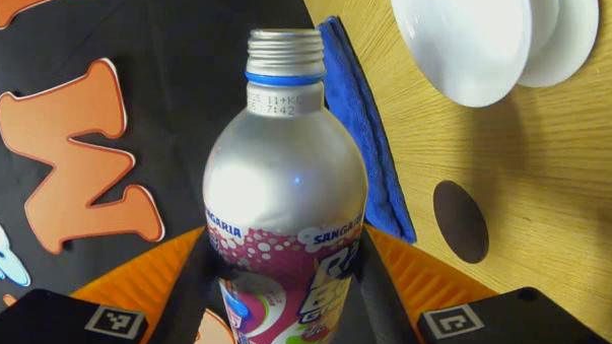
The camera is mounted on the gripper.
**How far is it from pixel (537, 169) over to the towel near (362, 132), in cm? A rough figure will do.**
Just about 27 cm.

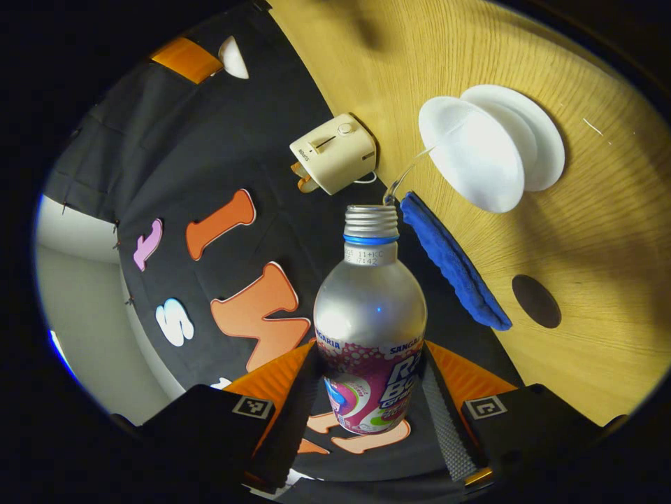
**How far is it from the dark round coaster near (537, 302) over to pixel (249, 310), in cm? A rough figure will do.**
Just about 66 cm.

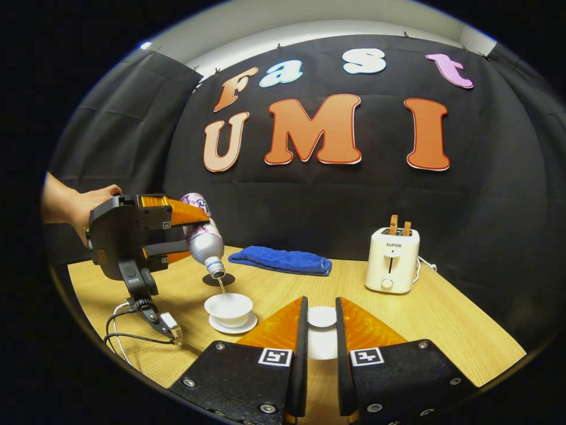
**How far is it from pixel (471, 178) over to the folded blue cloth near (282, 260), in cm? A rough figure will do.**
Just about 69 cm.

